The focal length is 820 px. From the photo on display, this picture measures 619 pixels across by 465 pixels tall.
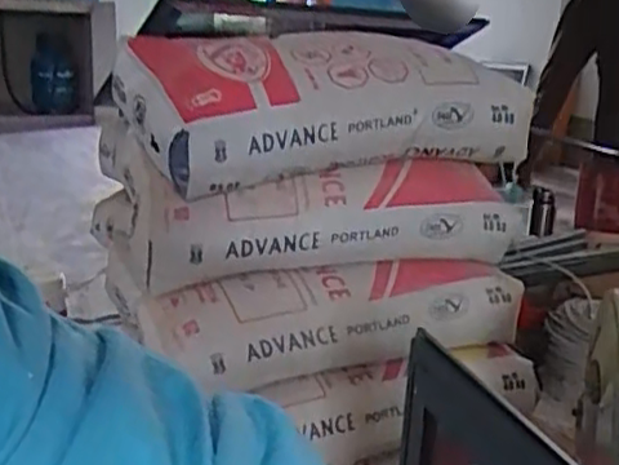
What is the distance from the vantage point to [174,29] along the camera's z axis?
4.125 feet

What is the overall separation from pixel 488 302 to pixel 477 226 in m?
0.12

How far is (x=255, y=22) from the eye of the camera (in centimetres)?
124.0

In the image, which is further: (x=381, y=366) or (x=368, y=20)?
(x=368, y=20)

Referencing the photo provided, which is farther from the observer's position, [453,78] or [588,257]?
[588,257]

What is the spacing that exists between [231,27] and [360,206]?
0.35 meters

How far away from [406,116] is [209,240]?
12.53 inches

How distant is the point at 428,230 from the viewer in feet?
3.86

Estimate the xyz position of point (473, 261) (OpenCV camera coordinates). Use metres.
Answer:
(0.247, 0.044, 1.222)

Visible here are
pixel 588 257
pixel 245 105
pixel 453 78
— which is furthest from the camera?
pixel 588 257

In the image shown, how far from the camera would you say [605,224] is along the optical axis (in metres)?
2.78

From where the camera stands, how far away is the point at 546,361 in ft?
5.95

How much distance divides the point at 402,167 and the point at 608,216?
1804mm

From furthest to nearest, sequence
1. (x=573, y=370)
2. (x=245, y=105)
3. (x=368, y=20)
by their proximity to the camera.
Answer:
(x=573, y=370), (x=368, y=20), (x=245, y=105)

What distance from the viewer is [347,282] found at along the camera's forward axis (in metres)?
1.14

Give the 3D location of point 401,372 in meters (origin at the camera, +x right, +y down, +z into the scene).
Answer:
(0.134, 0.204, 1.189)

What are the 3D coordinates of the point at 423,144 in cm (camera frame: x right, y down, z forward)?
(16.4, -12.7, 117.0)

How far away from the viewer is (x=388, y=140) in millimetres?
1116

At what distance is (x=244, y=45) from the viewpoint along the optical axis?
45.31 inches

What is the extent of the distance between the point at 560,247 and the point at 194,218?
5.030 feet

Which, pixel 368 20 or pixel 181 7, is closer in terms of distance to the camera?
pixel 181 7

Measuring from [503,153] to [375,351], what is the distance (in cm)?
36.7

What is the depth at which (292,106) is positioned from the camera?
1.06 m
